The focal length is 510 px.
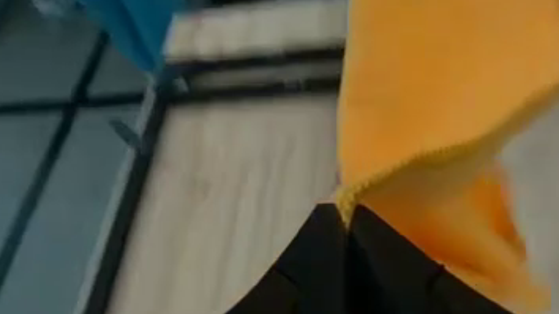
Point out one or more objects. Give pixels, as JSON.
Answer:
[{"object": "orange towel", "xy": [348, 191]}]

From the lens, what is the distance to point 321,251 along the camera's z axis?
0.080 m

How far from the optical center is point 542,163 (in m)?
0.525

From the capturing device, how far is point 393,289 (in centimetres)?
6.9

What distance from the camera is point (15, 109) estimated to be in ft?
7.312

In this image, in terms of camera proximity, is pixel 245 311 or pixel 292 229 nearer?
pixel 245 311

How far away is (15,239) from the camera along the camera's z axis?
5.994 ft

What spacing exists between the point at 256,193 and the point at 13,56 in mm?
2282

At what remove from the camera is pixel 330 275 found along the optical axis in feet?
0.237

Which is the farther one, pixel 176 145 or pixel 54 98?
pixel 54 98

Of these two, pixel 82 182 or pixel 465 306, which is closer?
pixel 465 306

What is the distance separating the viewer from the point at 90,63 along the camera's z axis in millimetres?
2268

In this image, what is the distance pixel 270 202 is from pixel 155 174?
0.547 feet

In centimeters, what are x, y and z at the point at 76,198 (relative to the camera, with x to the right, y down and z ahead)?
(-72.2, 14.6, 186.0)

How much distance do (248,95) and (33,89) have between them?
1903 mm

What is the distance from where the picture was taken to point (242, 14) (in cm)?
78.6

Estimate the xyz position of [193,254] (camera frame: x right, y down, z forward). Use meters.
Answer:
(-0.095, 0.109, 0.579)

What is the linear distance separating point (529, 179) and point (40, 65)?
2.312m
